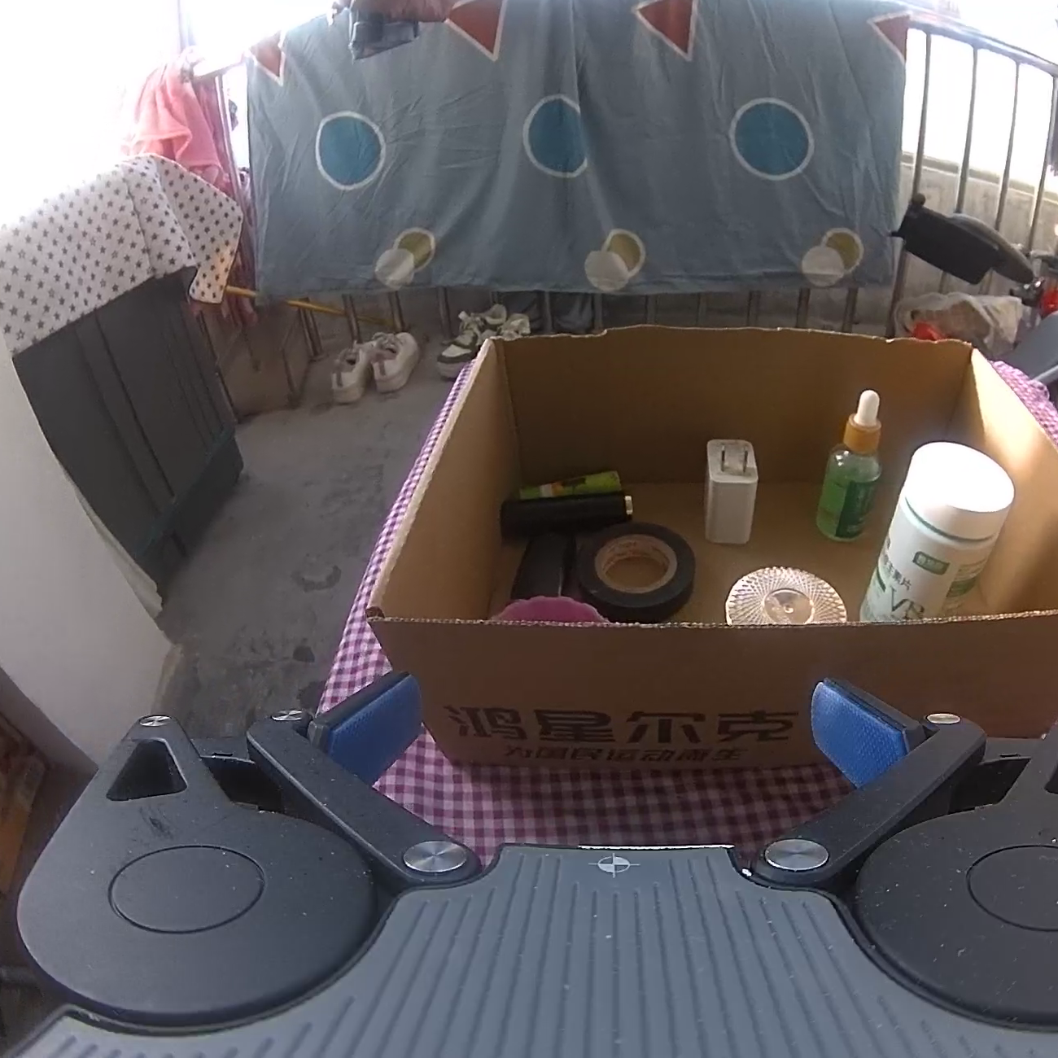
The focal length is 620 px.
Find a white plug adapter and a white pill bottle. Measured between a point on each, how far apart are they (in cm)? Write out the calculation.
White plug adapter: at (731, 493), depth ≈ 33.0 cm
White pill bottle: at (937, 538), depth ≈ 23.5 cm
Offset in the image plane ≈ 7.7 cm
Depth offset = 33.0 − 23.5 = 9.5 cm
Distance = √(offset in the image plane² + depth offset²) = √(7.7² + 9.5²) = 12.2 cm
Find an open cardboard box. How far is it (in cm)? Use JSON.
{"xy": [762, 676], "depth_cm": 19.7}
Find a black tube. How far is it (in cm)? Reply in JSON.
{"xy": [564, 513], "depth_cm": 35.3}
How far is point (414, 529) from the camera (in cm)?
22.1
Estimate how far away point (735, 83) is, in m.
1.104
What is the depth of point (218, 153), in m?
1.143
